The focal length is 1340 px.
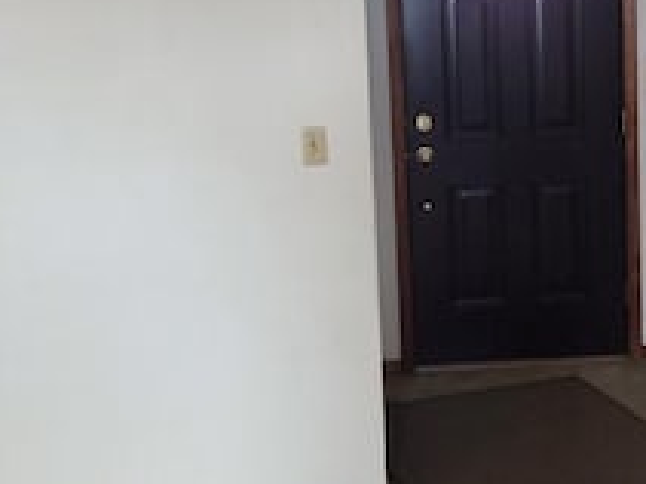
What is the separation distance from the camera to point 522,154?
491 cm

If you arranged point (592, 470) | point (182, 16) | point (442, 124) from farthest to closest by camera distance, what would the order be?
point (442, 124) > point (592, 470) > point (182, 16)

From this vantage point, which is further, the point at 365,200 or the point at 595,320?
the point at 595,320

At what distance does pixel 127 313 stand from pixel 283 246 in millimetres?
445

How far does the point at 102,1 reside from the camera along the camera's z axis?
3443 mm

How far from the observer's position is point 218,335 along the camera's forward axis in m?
3.63

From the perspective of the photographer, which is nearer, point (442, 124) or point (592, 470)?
point (592, 470)

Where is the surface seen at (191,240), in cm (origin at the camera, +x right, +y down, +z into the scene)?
(-34, -1, 357)

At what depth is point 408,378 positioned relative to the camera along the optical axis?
16.6ft

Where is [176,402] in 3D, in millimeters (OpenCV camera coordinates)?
(-382, 423, 3669)

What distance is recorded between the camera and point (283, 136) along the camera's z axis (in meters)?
3.50

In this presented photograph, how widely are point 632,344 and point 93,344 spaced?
2.28 m

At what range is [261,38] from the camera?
3.45 metres

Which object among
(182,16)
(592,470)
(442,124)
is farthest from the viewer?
(442,124)

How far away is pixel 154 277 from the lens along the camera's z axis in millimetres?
3594

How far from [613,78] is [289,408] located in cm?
194

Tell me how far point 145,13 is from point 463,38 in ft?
5.44

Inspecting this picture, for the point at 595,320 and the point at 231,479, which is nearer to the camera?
the point at 231,479

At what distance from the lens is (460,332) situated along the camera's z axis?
5.10m

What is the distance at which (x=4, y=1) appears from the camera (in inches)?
136

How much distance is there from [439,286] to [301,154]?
165cm

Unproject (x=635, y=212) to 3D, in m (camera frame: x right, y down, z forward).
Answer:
(1.17, -0.11, 4.92)

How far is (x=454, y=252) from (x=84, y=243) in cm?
180
